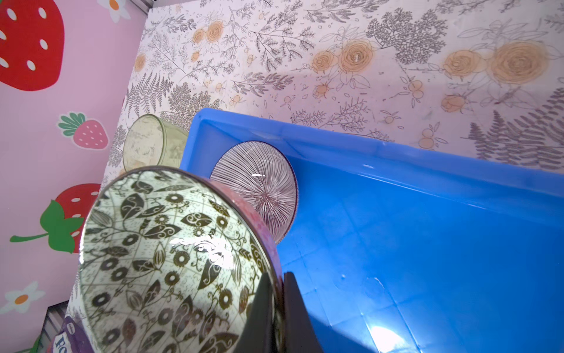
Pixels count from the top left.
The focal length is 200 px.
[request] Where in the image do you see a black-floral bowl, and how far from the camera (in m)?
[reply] (x=164, y=254), 0.13m
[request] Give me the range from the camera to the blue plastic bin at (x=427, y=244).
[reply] 0.19m
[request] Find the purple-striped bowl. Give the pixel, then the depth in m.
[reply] (x=259, y=189), 0.24m
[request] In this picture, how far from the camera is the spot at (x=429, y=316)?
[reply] 0.18m
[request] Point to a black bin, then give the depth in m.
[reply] Can't see any black bin
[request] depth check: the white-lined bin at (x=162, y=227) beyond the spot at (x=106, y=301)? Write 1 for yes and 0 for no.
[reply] Not found
